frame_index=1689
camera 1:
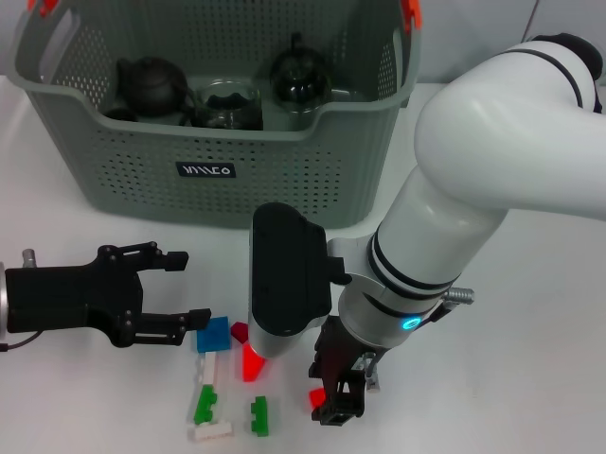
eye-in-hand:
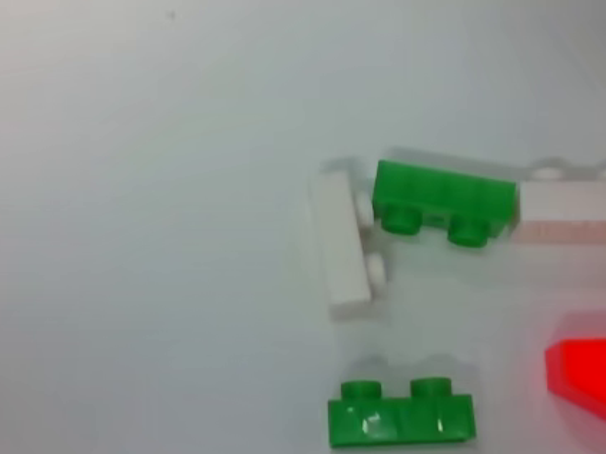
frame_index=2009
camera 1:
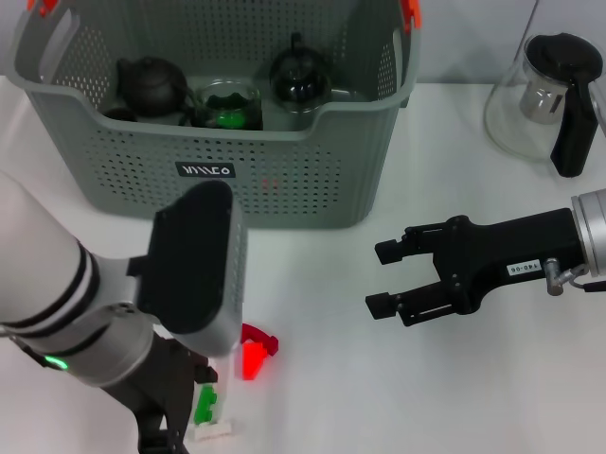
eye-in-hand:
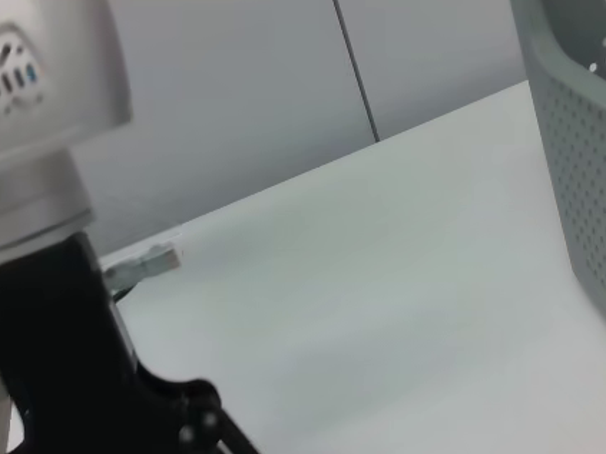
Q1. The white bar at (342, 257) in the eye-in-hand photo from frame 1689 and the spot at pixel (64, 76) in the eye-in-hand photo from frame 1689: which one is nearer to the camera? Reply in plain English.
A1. The white bar at (342, 257) in the eye-in-hand photo from frame 1689, I think.

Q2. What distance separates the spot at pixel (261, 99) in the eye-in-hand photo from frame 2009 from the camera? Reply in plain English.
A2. It's 78 centimetres away.

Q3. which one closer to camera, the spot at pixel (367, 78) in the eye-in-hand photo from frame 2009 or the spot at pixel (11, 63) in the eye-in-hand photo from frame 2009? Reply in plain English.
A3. It looks like the spot at pixel (11, 63) in the eye-in-hand photo from frame 2009 is nearer.

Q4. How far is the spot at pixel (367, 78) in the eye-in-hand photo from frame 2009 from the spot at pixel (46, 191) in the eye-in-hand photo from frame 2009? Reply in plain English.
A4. Approximately 54 centimetres.

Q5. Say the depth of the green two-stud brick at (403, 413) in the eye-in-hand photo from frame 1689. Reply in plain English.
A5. I'd say 19 centimetres.

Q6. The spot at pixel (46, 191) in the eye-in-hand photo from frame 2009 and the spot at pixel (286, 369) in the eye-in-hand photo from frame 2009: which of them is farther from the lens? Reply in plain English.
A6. The spot at pixel (286, 369) in the eye-in-hand photo from frame 2009 is further away.

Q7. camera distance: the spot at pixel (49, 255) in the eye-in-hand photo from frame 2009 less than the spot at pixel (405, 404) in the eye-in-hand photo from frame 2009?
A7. Yes

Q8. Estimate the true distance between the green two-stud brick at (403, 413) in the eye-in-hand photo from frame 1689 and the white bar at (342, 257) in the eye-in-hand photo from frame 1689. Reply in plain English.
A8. Around 4 centimetres.

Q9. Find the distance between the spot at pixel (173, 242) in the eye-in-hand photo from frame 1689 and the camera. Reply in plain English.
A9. It's 22 centimetres away.

